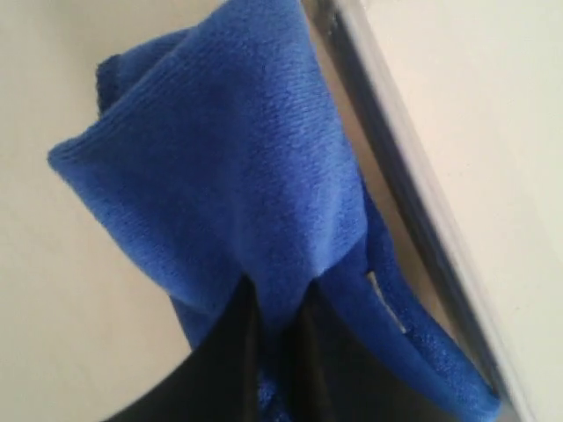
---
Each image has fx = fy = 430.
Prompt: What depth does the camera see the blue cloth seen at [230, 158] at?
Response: Looks like 10.6 cm.

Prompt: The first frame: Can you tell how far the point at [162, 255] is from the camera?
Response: It's roughly 12.1 cm from the lens.

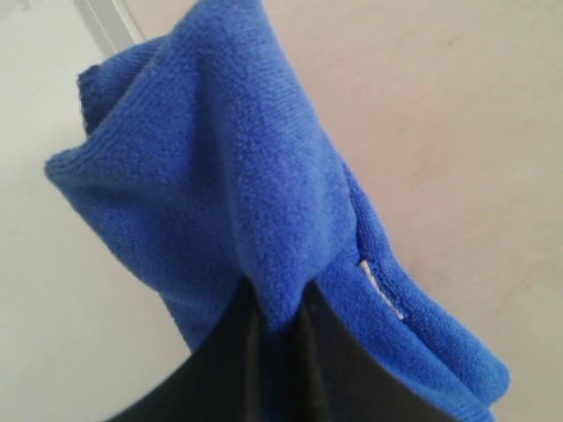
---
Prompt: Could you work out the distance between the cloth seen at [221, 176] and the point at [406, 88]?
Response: Close to 8.1 cm.

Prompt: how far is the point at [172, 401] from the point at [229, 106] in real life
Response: It comes to 7.0 cm.

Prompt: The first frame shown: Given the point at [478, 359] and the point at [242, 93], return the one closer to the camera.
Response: I'd say the point at [242, 93].

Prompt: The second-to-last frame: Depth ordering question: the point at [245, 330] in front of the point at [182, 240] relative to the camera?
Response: yes

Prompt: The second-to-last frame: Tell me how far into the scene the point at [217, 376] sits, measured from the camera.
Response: The camera is 7.4 cm from the point at [217, 376].

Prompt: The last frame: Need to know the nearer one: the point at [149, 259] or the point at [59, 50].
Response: Pretty sure it's the point at [149, 259].

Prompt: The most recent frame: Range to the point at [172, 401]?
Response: Approximately 6.6 cm.

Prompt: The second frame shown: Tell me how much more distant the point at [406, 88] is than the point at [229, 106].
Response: Depth difference is 4.7 cm.

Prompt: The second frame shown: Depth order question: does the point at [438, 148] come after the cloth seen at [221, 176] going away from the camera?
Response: yes

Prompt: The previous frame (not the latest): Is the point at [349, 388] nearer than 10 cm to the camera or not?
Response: yes

